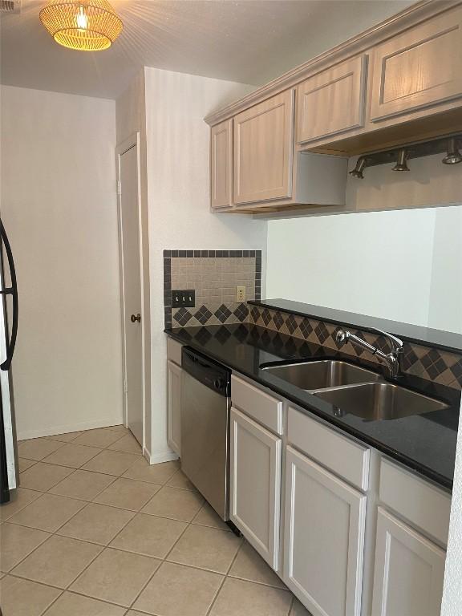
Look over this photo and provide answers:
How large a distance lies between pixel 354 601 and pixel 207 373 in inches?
46.4

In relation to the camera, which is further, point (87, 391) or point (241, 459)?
point (87, 391)

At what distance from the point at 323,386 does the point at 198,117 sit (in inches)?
71.5

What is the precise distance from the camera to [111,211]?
134 inches

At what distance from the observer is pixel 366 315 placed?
285 cm

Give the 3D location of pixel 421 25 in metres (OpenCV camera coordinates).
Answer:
(0.63, -0.93, 1.53)

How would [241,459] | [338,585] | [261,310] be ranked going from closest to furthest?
[338,585]
[241,459]
[261,310]

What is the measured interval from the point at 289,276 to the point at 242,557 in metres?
1.85

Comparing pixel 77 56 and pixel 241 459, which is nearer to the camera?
pixel 241 459

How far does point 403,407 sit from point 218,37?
1.91m

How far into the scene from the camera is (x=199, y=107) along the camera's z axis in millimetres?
2883

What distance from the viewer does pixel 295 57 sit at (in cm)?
248

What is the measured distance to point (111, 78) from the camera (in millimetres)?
2846

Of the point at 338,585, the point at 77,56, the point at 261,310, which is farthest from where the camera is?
the point at 261,310

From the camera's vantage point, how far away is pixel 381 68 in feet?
5.52

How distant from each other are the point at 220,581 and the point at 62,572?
71cm

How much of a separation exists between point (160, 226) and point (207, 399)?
1134 millimetres

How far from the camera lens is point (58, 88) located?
3.07 meters

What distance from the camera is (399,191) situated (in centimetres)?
206

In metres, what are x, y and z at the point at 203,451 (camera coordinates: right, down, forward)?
(-0.15, 0.76, 2.46)

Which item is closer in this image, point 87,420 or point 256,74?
point 256,74

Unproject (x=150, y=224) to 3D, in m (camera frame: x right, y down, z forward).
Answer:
(-0.49, -0.51, 2.83)

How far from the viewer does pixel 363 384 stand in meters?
1.93
